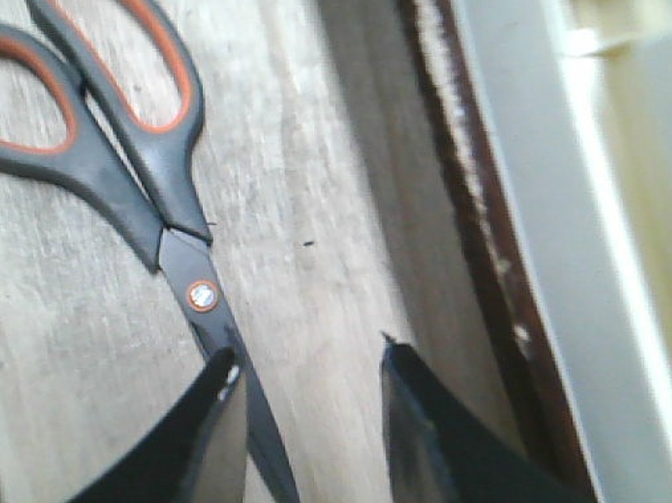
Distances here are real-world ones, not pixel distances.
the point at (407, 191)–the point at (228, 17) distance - 4 inches.
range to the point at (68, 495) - 8 inches.
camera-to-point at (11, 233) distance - 8 inches.
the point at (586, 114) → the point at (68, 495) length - 7 inches.
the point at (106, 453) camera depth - 8 inches.
